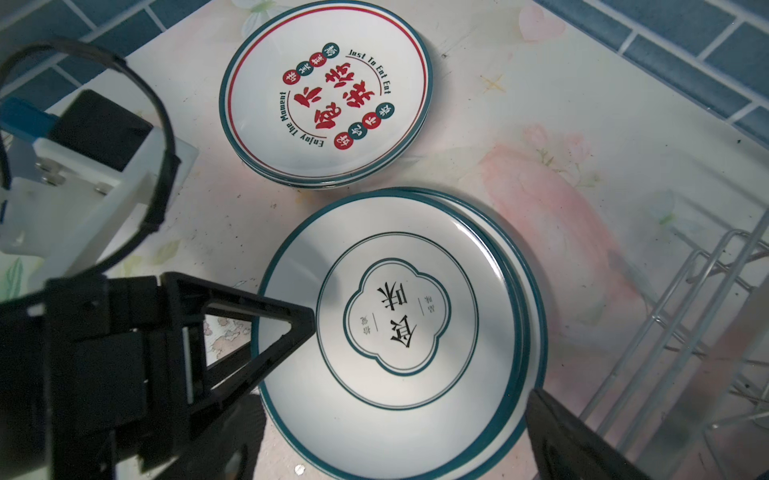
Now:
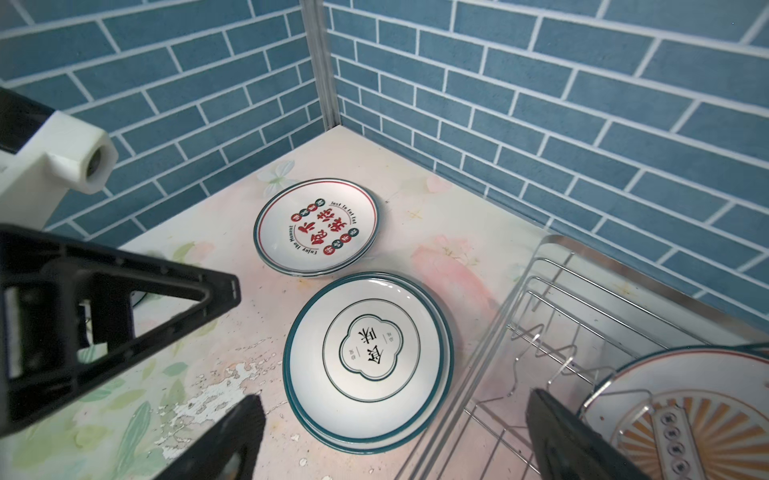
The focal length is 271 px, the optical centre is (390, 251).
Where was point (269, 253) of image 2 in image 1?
[245, 140]
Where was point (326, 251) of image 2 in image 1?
[338, 142]
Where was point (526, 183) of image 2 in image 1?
[738, 21]
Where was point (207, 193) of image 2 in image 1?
[160, 26]
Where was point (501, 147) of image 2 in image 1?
out of view
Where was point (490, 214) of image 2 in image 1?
[632, 91]
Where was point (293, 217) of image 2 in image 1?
[287, 77]
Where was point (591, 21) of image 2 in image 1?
out of view
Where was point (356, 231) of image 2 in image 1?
[389, 108]
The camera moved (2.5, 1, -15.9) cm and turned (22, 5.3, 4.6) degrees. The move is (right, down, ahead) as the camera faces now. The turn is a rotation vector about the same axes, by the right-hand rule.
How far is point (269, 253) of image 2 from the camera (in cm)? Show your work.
Same point in image 1: (245, 140)
Lens distortion: small
Without the rotation = (245, 140) rotated by (-22, -5.3, -4.6) degrees = (218, 259)
Parallax in x = 218 - 269 = -51 px
Pixels from centre = 218 - 390 = -172 px
Depth = (focal length * move right - pixels from centre * move ahead) / parallax = (271 * 2.5 - (-172) * (-15.9)) / (-51) = (677.5 - 2734.8) / (-51) = -2057.3 / (-51) = 40.3 cm
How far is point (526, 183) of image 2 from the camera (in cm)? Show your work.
Same point in image 1: (738, 21)
Lens distortion: small, but non-square pixels can throw off triangulation
Depth by eye: about 47.3 cm
